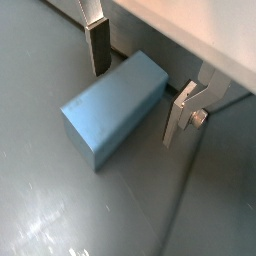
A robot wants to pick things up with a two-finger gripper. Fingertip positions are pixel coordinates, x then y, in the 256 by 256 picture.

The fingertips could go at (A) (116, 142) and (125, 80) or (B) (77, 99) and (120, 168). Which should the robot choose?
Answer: B

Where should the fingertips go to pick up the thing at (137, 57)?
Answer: [[89, 80], [152, 148]]

